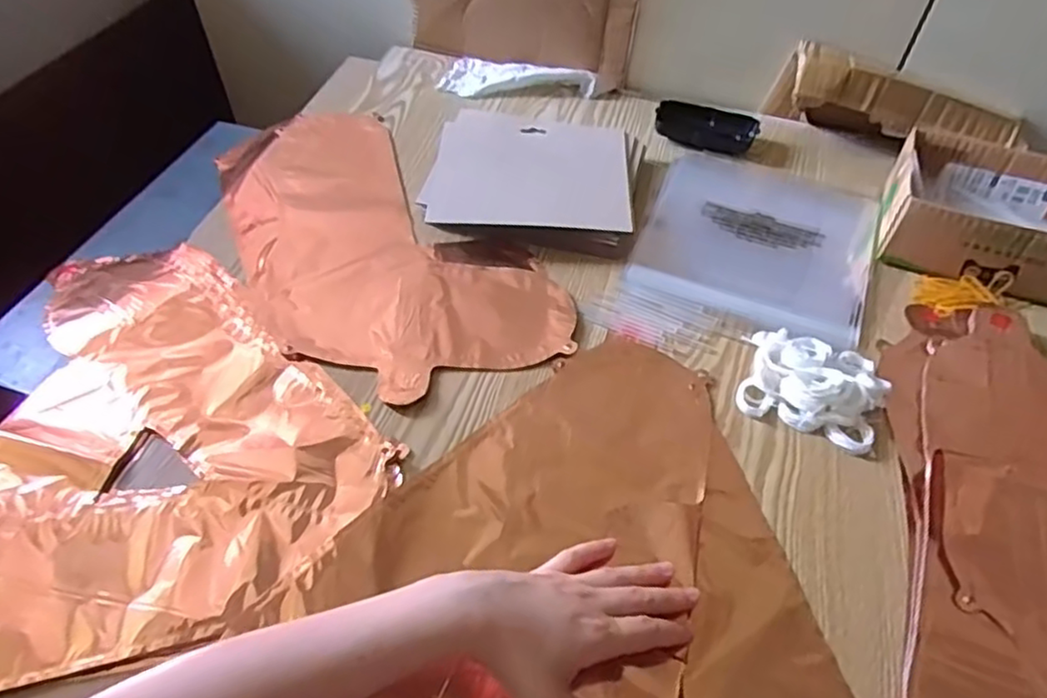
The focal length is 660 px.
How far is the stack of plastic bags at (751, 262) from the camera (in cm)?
63.5
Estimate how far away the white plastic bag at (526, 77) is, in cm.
79.4
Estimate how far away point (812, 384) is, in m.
0.502
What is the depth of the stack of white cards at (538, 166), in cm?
67.0
